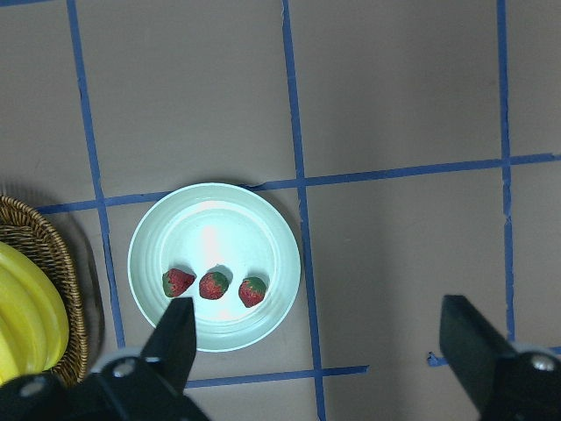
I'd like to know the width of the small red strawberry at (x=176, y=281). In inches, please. 1.2 in.
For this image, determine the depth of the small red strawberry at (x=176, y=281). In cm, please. 46.4 cm.
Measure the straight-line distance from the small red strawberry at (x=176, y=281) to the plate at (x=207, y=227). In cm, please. 6.9 cm.
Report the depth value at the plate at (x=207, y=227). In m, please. 0.480 m.
